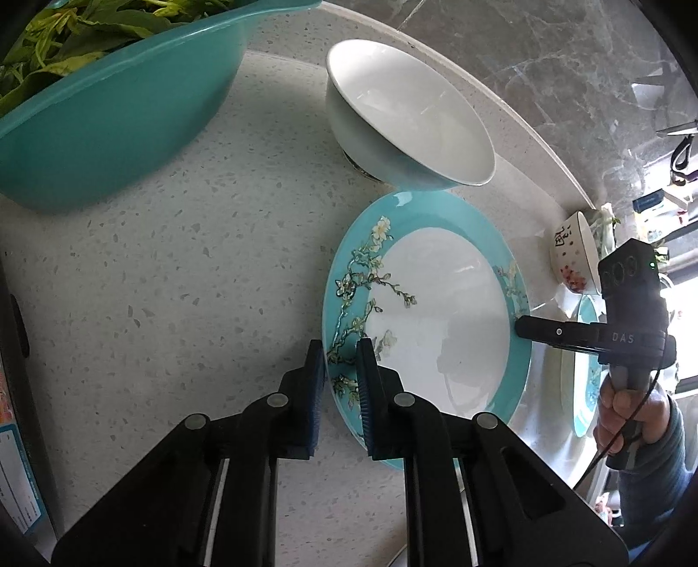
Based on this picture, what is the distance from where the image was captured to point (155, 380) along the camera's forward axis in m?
0.105

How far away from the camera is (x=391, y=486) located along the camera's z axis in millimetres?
148

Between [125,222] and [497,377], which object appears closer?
[125,222]

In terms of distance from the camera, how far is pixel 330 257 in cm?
16.0

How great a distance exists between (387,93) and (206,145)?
143 millimetres

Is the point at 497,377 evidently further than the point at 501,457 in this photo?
Yes

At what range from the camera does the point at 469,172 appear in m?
0.161

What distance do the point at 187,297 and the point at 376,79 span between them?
20.1 cm

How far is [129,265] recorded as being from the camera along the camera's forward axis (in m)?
0.107

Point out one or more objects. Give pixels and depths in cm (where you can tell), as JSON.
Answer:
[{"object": "white bowl", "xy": [405, 117], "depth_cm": 17.5}, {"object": "big teal basin", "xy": [109, 117]}, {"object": "teal floral plate", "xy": [441, 314], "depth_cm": 15.8}, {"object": "speckled countertop", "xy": [174, 271], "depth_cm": 11.9}, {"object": "small patterned bowl", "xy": [572, 253], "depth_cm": 26.8}]

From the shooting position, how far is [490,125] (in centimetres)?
25.0

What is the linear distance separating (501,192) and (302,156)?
0.246 meters

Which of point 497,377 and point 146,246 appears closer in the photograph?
point 146,246

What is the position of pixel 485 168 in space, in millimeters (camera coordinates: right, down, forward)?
(102, -90, 157)

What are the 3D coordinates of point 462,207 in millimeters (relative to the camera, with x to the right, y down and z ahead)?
(82, -60, 167)

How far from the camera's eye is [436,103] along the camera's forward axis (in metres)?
0.173

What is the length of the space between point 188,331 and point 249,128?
0.138 m

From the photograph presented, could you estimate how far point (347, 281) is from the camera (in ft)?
0.427
